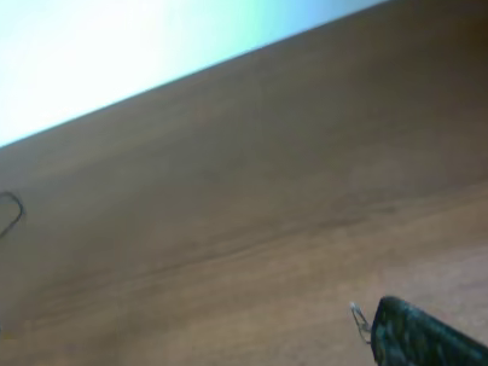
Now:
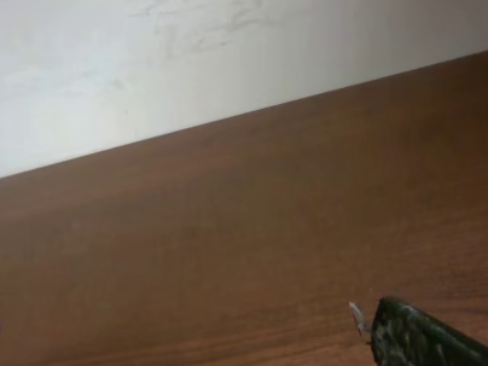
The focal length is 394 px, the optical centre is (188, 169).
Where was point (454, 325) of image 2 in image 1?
[373, 217]
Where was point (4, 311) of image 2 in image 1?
[93, 237]
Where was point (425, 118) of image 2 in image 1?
[375, 59]
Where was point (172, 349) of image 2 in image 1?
[212, 248]
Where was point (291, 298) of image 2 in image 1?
[281, 210]
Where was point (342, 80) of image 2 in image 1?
[313, 19]
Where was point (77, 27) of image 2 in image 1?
[89, 4]
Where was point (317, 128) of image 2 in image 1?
[293, 71]
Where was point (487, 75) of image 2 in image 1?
[428, 10]
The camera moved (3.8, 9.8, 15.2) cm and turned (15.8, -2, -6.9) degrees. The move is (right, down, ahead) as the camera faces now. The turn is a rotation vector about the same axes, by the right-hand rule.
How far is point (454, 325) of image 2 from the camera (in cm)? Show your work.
Match in image 1: (373, 217)
Lens distortion: small
Without the rotation = (373, 217) rotated by (-15.8, 2, 6.9) degrees = (392, 362)
Disparity in x = 392 − 454 = -62 px
Pixels from centre = 392 − 188 = 204 px
Depth = (focal length × move right − pixels from centre × move ahead) ÷ disparity = (394 × 3.8 − 204 × 15.2) ÷ (-62) = (1497.2 − 3100.8) ÷ (-62) = -1603.6 ÷ (-62) = 25.9 cm
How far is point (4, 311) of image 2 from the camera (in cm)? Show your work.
Match in image 1: (93, 237)
Lens distortion: small
Without the rotation = (93, 237) rotated by (-15.8, 2, 6.9) degrees = (85, 344)
Disparity in x = 85 − 4 = 81 px
Pixels from centre = 85 − 188 = -103 px
Depth = (focal length × move right − pixels from centre × move ahead) ÷ disparity = (394 × 3.8 − (-103) × 15.2) ÷ 81 = (1497.2 − (-1565.6)) ÷ 81 = 3062.8 ÷ 81 = 37.8 cm
